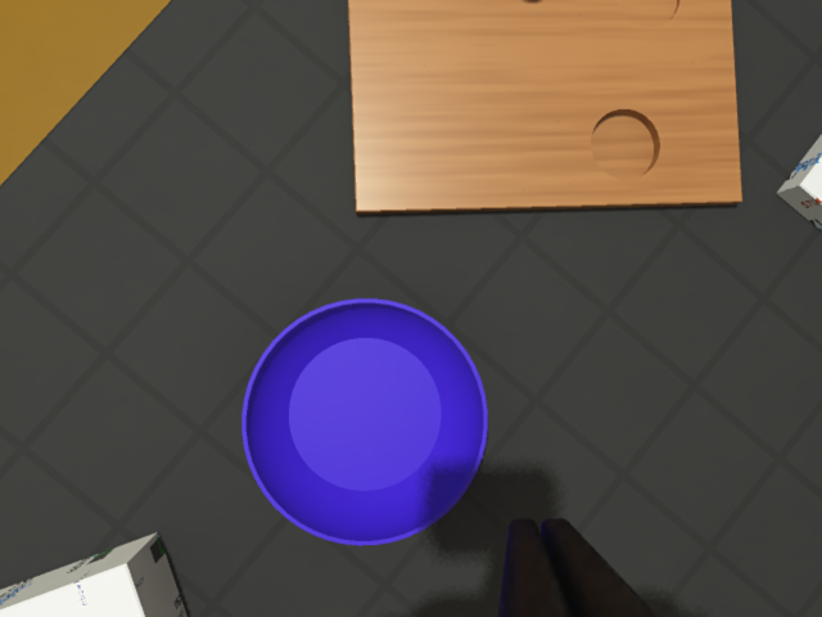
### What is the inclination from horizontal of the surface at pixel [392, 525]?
68 degrees

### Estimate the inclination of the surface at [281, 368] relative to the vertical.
37 degrees

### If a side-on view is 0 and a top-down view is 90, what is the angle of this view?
85 degrees

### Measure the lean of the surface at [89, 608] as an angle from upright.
90 degrees

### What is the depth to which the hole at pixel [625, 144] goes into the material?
0.7 centimetres

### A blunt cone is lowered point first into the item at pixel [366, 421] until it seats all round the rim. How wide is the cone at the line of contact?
9.8 centimetres

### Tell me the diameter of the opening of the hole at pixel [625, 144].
3.3 centimetres

